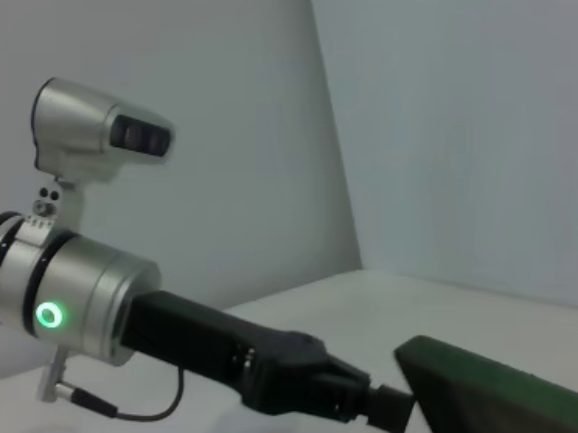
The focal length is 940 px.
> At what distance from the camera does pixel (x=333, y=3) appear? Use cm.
It's 85 cm away.
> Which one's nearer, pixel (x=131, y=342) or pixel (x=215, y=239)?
It looks like pixel (x=131, y=342) is nearer.
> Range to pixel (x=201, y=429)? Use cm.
That's 58 cm.
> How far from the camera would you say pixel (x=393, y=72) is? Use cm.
About 80 cm.
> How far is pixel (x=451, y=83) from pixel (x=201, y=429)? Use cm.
roughly 34 cm
